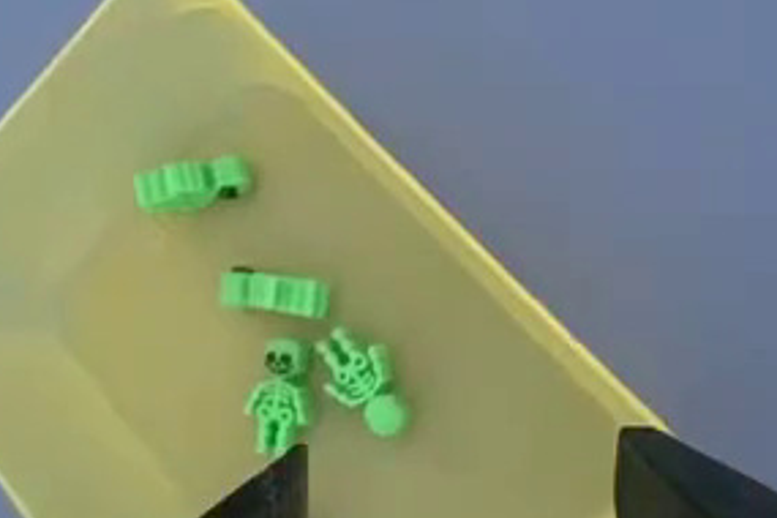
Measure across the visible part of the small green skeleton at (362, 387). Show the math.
Actual span: about 3.2 cm
Endpoints: (341, 328), (379, 433)
Span in the image = sqrt((379 - 341)^2 + (433 - 328)^2) = 112 px
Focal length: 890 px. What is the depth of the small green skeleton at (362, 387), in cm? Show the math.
Depth = focal length * actual span / span in the image = 890 * 3.2 / 112 = 25.4 cm
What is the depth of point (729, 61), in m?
0.245
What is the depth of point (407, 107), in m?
0.270
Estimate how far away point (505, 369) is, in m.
0.254
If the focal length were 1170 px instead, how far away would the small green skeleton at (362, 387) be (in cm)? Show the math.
Depth = focal length * actual span / span in the image = 1170 * 3.2 / 112 = 33.4 cm
